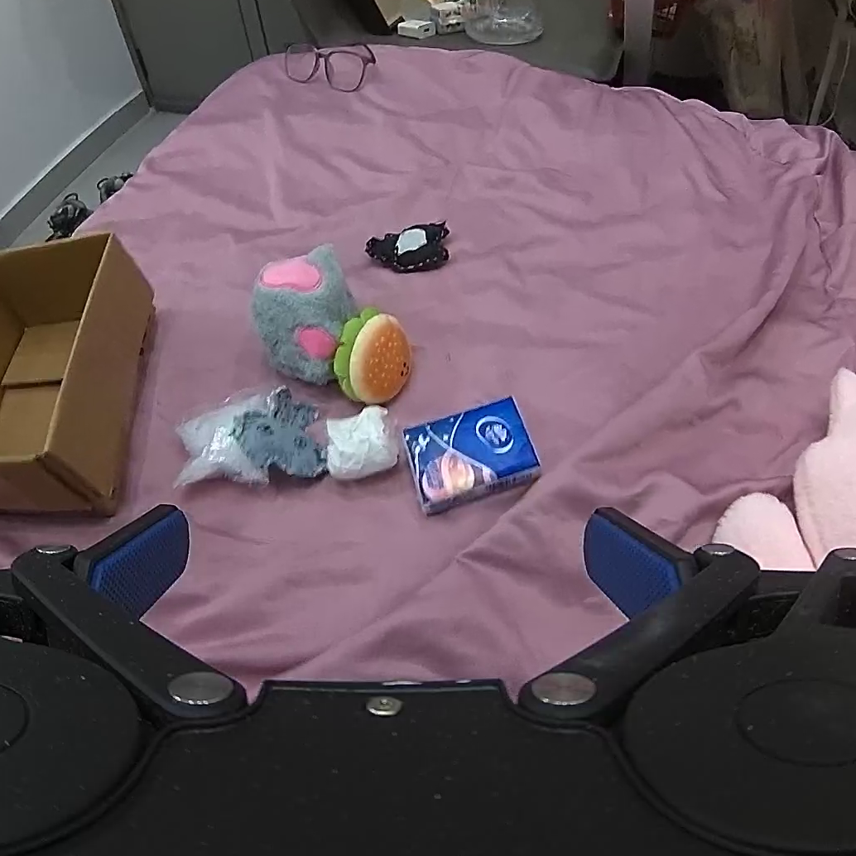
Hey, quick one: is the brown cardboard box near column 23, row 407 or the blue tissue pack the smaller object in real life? The blue tissue pack
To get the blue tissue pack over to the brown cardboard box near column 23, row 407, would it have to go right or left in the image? Left
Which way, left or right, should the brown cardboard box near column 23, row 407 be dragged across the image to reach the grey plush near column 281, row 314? Right
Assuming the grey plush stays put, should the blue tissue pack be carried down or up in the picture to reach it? Up
